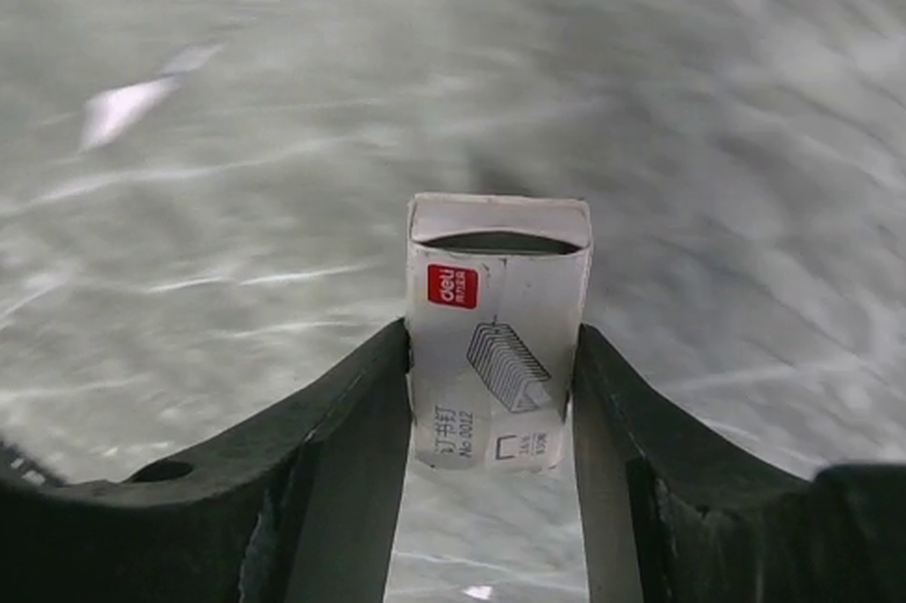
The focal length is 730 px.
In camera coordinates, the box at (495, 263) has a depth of 5 in.
